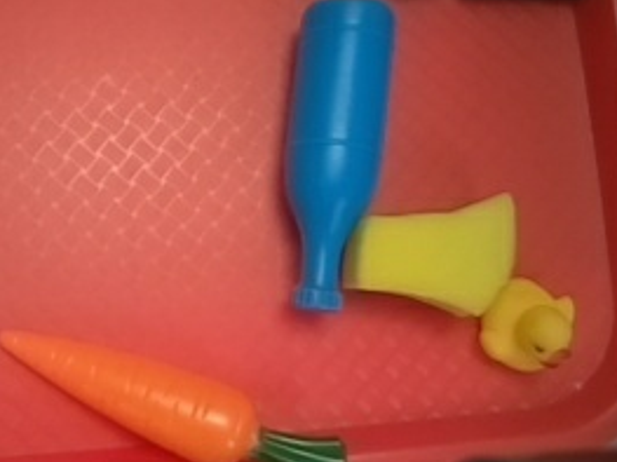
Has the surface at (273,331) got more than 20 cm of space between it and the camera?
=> yes
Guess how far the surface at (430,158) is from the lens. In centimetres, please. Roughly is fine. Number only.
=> 34
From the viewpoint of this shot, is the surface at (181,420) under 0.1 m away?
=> no
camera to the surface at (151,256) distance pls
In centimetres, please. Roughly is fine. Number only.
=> 31
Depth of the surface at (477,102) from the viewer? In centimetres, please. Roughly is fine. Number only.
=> 35
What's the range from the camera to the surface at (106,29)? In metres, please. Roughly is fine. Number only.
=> 0.32
